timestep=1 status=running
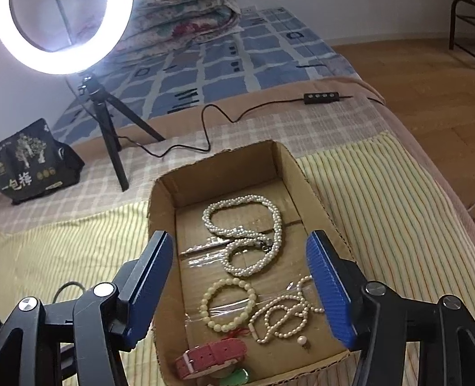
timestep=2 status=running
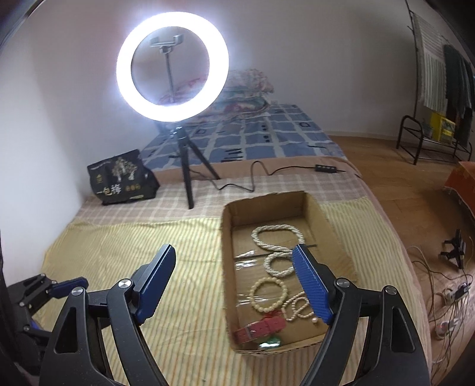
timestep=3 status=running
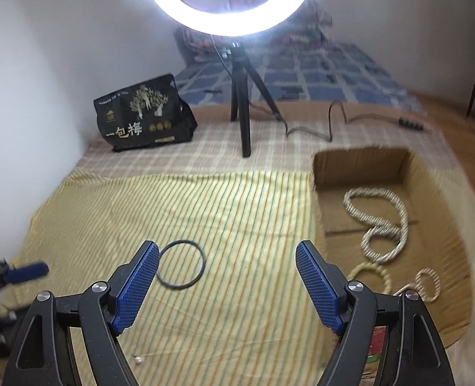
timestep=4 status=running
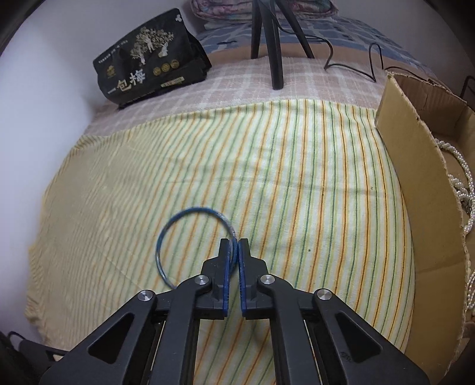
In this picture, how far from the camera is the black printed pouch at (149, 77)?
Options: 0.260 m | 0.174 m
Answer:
0.260 m
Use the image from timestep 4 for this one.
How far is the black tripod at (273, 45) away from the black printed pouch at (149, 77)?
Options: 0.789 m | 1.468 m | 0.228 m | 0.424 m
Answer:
0.228 m
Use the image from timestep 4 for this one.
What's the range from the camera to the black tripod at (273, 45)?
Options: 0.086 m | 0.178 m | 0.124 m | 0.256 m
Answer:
0.178 m
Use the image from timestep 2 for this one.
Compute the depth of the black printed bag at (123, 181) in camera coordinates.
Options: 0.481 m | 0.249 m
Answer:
0.481 m
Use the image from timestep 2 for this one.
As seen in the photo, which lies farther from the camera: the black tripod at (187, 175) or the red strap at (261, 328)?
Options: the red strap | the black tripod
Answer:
the black tripod
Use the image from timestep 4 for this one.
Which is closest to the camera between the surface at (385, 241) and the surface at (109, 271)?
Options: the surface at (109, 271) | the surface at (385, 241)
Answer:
the surface at (385, 241)
